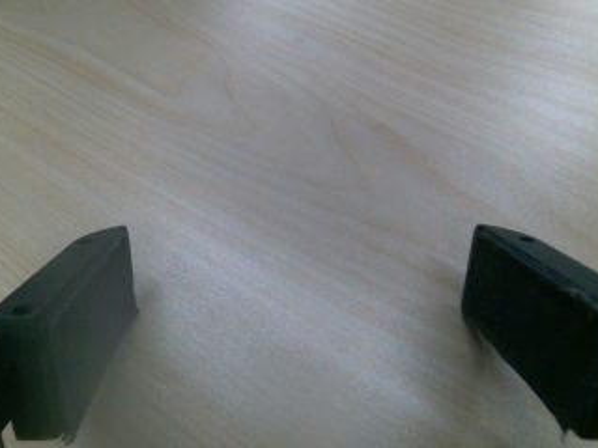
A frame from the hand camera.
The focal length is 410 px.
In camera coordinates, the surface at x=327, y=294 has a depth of 10.4 centimeters.
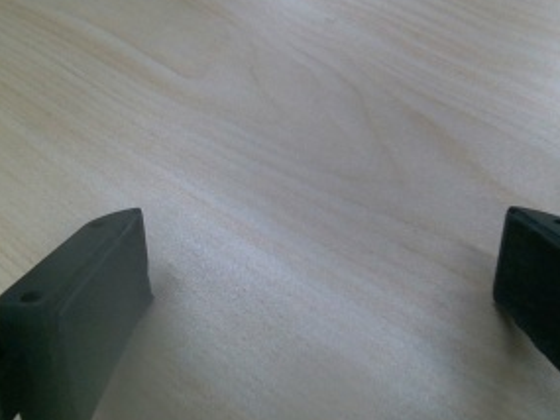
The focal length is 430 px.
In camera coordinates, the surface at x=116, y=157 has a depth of 12.0 centimeters.
